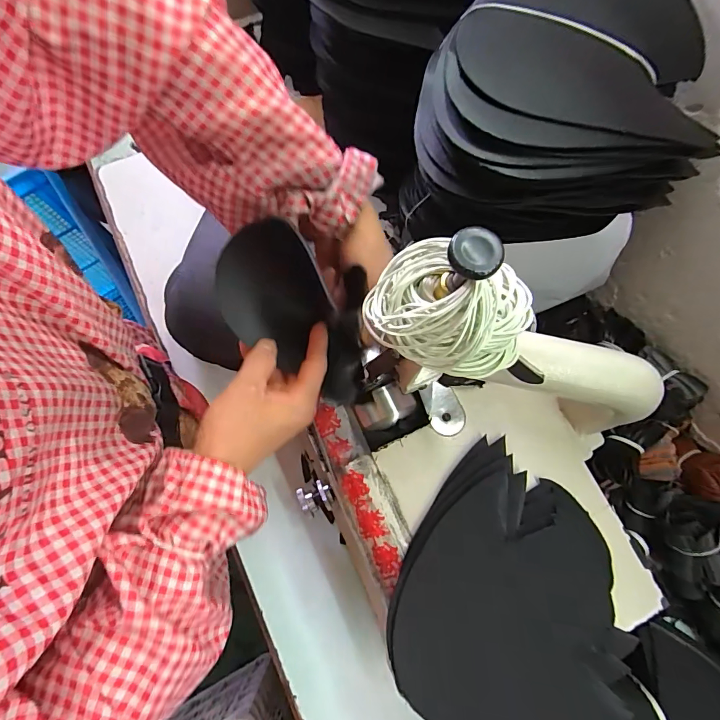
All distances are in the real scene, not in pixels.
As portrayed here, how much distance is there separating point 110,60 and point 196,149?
90 millimetres

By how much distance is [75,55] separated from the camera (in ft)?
0.748

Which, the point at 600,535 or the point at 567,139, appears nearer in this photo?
the point at 567,139

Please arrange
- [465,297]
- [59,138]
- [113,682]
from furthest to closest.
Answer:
1. [59,138]
2. [113,682]
3. [465,297]

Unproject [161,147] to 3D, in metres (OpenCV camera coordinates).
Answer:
(-0.159, -0.169, 0.318)

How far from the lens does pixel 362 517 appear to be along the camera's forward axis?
1.163 ft

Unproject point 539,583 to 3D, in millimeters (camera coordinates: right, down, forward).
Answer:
(150, 187, 333)

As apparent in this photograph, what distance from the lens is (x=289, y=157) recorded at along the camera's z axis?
0.938 feet

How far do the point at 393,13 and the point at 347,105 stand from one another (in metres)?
0.120

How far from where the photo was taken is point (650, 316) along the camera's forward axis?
0.471 meters

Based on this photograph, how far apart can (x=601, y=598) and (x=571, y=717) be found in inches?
3.45

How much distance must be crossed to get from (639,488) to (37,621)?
513 millimetres

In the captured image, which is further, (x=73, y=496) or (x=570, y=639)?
(x=570, y=639)

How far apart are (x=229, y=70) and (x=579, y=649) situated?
19.35 inches

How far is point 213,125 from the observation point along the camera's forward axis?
0.862ft

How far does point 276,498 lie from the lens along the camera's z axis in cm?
47.4

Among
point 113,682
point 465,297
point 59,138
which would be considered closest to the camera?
point 465,297

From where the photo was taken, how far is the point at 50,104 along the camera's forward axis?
0.844 ft

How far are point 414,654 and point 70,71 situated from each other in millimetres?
462

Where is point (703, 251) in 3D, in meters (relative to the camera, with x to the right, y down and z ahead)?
(0.330, -0.104, 0.382)

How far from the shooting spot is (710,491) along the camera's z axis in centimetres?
42.6

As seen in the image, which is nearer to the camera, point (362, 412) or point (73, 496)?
point (73, 496)

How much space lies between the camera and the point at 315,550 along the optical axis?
0.469 metres
